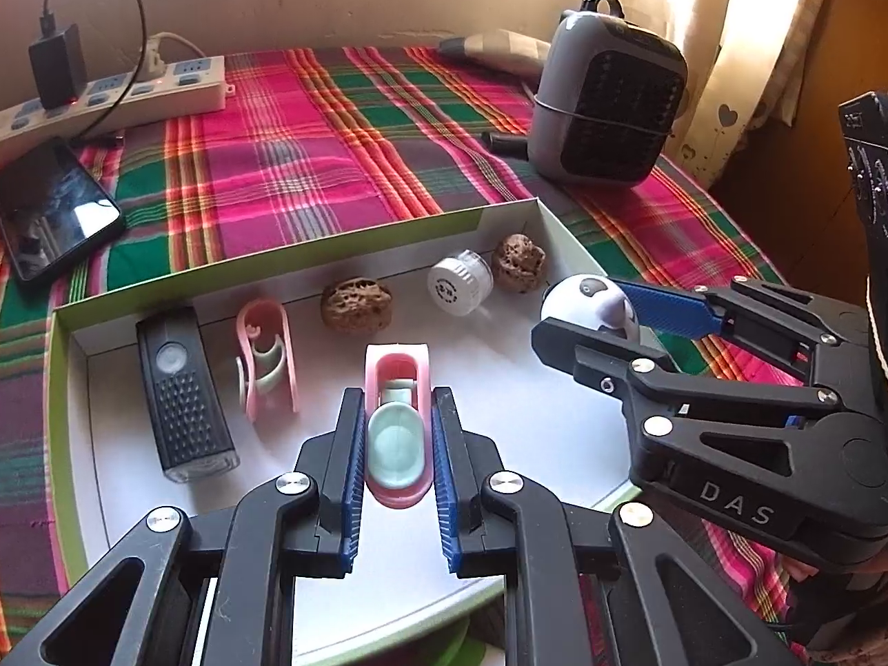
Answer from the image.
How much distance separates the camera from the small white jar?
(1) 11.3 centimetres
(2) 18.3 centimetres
(2)

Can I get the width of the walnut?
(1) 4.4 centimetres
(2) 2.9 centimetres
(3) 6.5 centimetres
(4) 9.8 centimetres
(2)

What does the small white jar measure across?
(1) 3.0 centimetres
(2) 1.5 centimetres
(1)

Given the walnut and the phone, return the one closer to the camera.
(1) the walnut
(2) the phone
(1)

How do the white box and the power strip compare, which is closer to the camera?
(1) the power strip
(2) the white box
(2)

